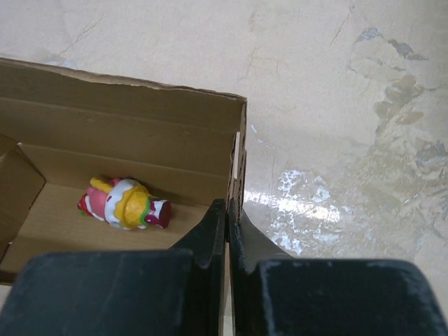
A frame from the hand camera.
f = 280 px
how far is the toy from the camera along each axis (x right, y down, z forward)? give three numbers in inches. (-3.1, 0.9, 7.9)
